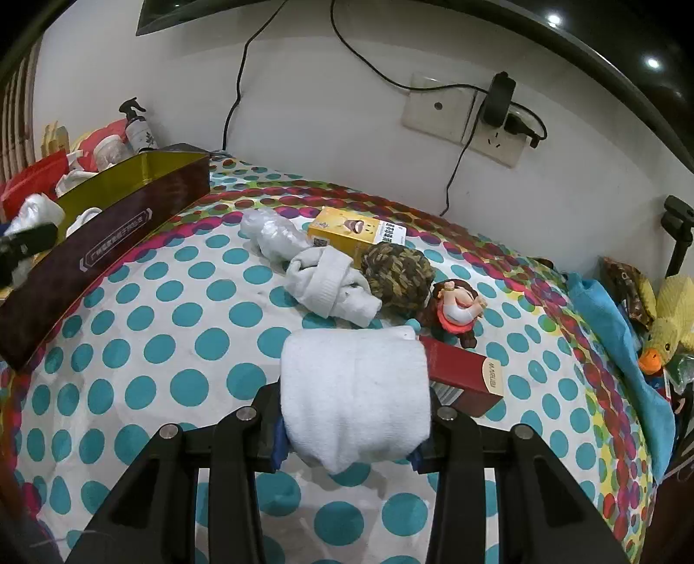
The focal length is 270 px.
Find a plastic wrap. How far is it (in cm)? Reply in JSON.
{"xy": [273, 237], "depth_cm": 20.4}
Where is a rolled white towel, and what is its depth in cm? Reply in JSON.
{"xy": [354, 391], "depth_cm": 7.7}
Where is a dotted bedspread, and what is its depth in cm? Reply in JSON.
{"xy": [174, 330], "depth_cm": 15.7}
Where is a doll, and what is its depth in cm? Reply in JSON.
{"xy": [456, 308], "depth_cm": 16.3}
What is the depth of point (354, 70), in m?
0.277
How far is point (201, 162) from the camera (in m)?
0.270
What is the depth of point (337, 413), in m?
0.074
